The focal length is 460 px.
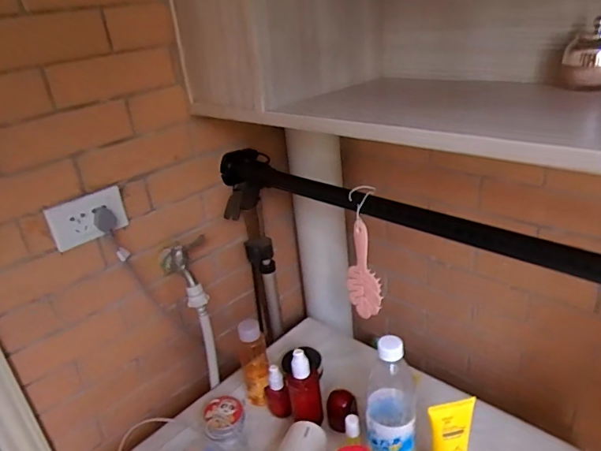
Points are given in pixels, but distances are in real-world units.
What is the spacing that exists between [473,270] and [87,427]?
0.793 m

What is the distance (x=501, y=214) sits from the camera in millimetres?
819

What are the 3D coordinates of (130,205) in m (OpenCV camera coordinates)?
(-0.303, -0.036, 0.816)

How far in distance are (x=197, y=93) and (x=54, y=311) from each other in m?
0.441

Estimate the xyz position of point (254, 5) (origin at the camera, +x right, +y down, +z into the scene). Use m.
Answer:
(-0.064, -0.305, 0.632)

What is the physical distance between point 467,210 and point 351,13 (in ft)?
1.367

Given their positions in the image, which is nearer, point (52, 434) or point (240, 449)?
point (240, 449)

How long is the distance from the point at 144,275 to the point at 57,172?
25.8cm

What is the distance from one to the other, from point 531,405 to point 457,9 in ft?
2.503

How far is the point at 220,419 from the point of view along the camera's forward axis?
2.466 feet

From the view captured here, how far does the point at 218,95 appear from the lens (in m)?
0.781

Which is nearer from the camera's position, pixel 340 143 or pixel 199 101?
pixel 199 101

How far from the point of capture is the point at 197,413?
2.681 ft

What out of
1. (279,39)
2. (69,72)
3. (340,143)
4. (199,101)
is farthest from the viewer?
(340,143)

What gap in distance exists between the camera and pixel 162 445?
2.494 feet

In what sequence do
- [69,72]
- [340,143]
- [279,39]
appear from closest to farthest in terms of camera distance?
[279,39]
[69,72]
[340,143]

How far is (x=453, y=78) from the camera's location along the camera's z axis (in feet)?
2.486

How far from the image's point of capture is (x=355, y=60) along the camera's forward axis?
31.54 inches

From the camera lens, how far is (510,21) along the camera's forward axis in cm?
65.0

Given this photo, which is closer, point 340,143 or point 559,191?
point 559,191

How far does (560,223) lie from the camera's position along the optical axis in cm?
74.4

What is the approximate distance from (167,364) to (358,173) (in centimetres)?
56.6

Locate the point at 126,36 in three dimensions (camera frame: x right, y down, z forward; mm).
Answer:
(-306, -333, 805)
